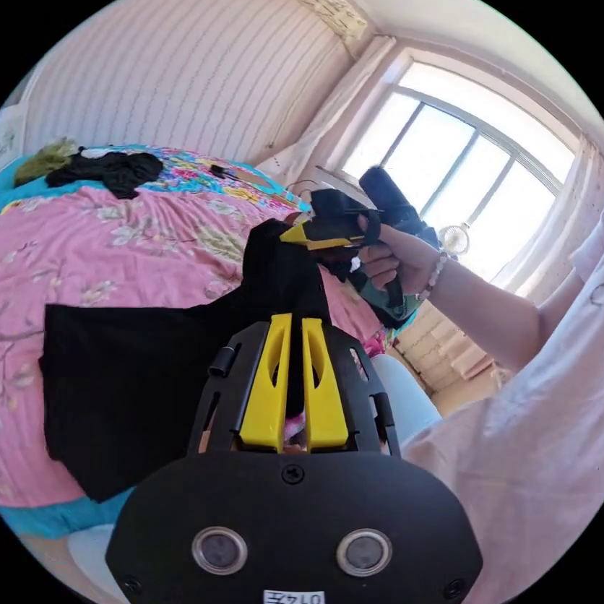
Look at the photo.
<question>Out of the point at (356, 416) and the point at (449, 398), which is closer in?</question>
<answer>the point at (356, 416)</answer>
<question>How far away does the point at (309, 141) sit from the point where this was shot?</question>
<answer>1.8 metres</answer>
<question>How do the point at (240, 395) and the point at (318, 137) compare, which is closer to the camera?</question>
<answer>the point at (240, 395)</answer>
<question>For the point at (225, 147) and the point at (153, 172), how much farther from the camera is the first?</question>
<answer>0.9 metres</answer>
